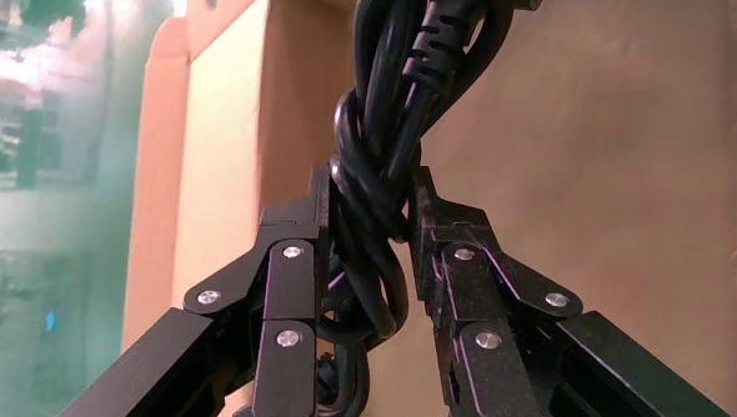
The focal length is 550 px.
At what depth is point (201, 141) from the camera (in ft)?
1.172

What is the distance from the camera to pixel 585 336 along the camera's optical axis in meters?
0.103

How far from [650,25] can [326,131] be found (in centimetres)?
14.9

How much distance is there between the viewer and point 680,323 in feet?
0.604

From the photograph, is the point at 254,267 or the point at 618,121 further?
the point at 618,121

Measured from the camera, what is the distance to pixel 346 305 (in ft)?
0.526

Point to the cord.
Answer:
(420, 63)

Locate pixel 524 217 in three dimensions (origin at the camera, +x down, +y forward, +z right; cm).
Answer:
(0.4, 22.0, 6.1)

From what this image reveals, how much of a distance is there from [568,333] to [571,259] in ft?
0.364

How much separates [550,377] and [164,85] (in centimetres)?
38.9

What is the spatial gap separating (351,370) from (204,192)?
21.0cm

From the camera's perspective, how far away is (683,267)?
184 mm

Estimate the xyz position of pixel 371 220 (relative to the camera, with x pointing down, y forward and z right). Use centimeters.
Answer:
(0.3, 14.9, 0.1)

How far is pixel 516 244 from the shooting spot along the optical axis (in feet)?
0.725

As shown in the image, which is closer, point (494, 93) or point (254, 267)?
point (254, 267)

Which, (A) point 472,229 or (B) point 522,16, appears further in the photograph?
(B) point 522,16

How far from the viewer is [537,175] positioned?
0.217 m

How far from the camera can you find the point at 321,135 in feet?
0.899
